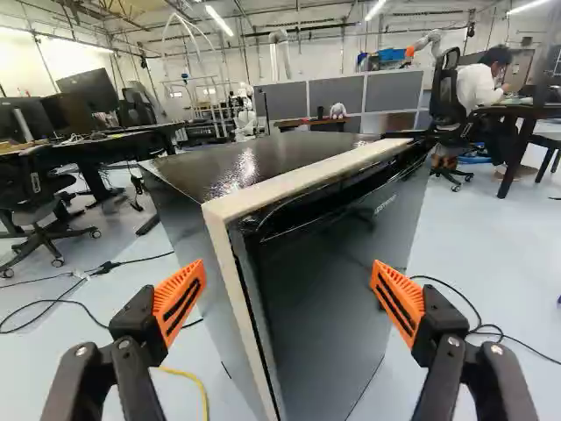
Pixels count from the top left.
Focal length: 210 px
Operator: Does the door at (330, 297) lie farther from the camera than the surface at (394, 39)? Reply YES or NO.
Robot: NO
Operator: Pick the farther one: the surface at (124, 250) or the surface at (437, 129).
Robot: The surface at (437, 129)
Operator: What distance is the surface at (143, 296) from the camera at?
Robot: 0.12 metres
Operator: Looking at this photo, would you say the surface at (137, 142) is nearer to the camera than the surface at (280, 36)? Reply YES or NO.
Robot: YES
Operator: Please tell me the depth of the surface at (408, 316) as seen from the camera.
Robot: 0.13 metres
Operator: How far is the surface at (124, 250) from the door at (330, 297)?
Robot: 1.87 metres
